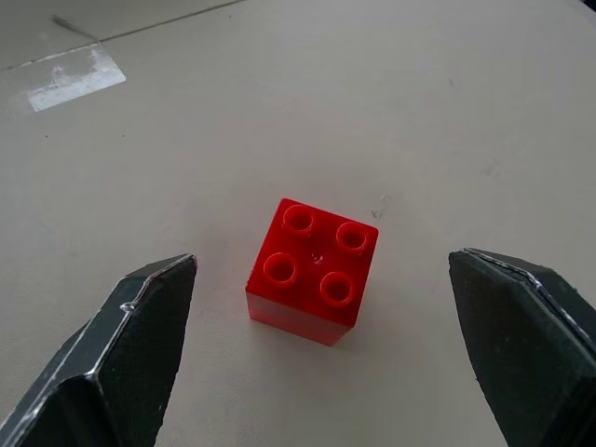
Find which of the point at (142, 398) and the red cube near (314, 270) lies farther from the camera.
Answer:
the red cube near (314, 270)
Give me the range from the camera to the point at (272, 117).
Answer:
16.2 cm
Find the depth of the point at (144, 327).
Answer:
6.9 cm
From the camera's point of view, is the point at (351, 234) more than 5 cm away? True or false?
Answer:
true
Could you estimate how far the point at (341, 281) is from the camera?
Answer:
9.8 cm
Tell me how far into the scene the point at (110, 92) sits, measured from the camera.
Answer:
15.9 cm
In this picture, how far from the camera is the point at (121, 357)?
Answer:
6.1 cm
